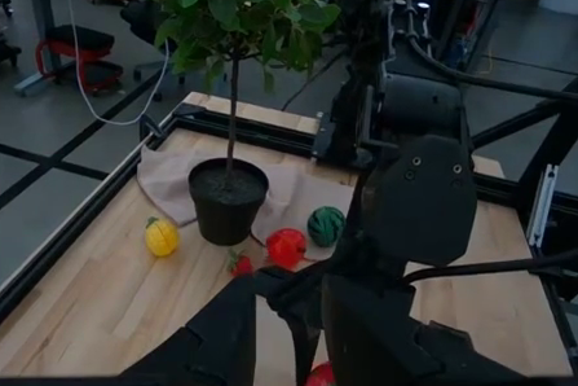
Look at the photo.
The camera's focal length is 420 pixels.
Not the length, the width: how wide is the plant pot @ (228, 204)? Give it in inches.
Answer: Best guess: 4.0 inches.
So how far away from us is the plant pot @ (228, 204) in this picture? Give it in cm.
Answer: Looks like 58.8 centimeters.
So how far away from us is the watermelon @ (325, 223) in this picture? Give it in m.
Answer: I'd estimate 0.649 meters.
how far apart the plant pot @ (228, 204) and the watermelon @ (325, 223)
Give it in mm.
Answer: I get 161 millimeters.
